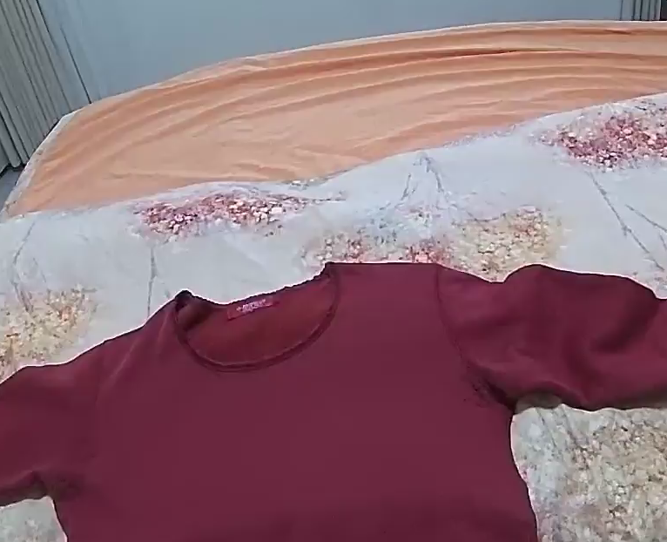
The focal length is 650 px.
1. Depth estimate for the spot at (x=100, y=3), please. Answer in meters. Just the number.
2.39
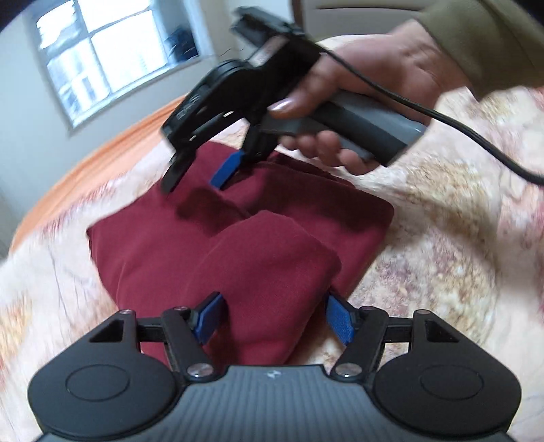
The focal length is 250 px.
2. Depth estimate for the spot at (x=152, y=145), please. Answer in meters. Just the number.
0.79
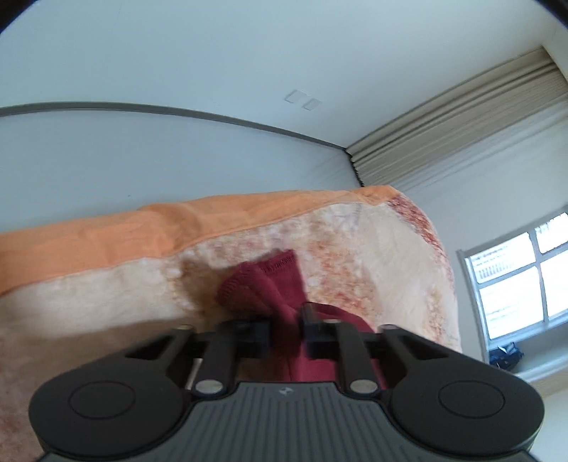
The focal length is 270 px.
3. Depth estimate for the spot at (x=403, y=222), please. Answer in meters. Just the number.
0.29
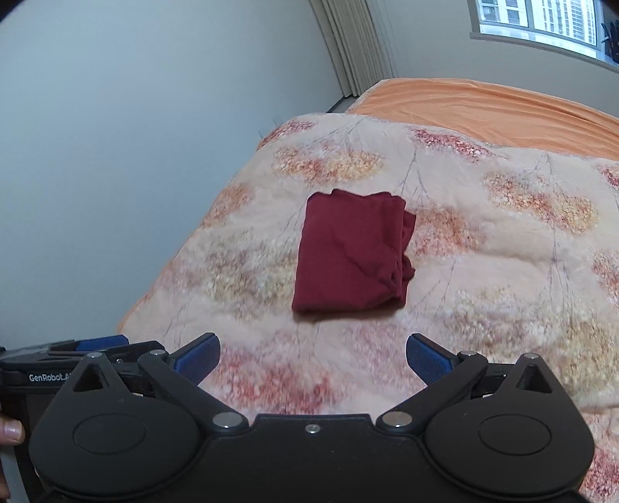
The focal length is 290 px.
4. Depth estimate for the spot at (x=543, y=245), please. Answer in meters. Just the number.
0.41
